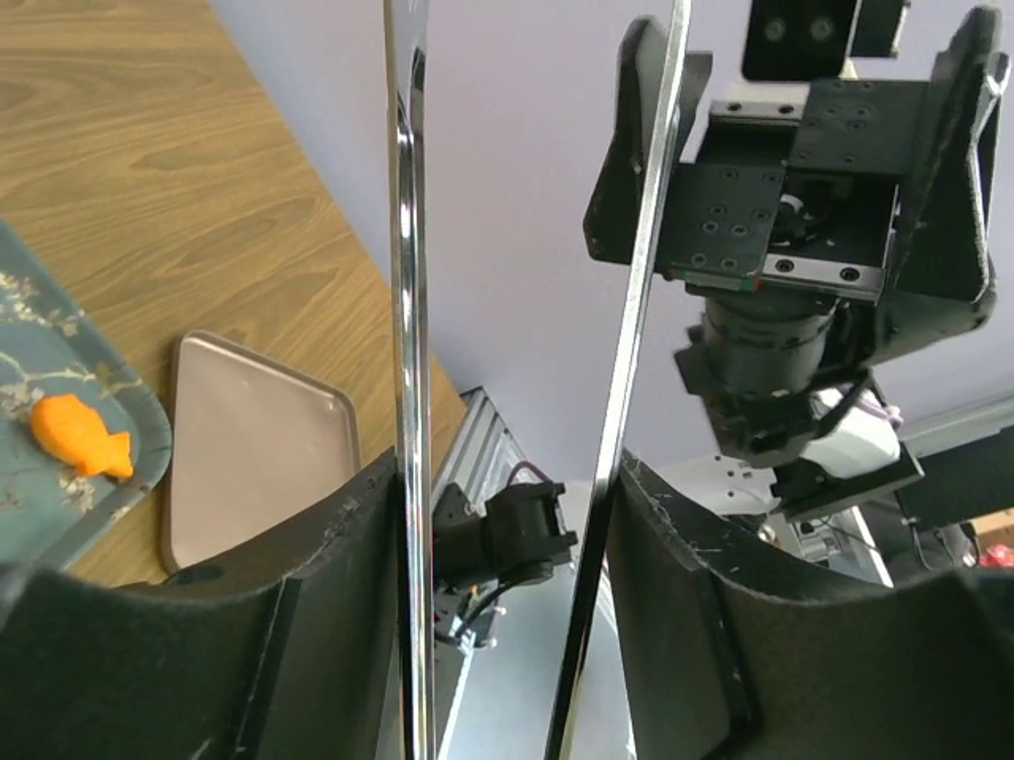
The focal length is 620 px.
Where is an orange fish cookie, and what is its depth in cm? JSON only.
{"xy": [68, 428], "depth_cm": 33.8}
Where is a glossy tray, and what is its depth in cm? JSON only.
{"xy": [54, 513], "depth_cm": 33.1}
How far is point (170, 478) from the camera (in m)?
0.40
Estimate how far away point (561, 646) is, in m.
0.81
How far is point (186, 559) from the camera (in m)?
0.39
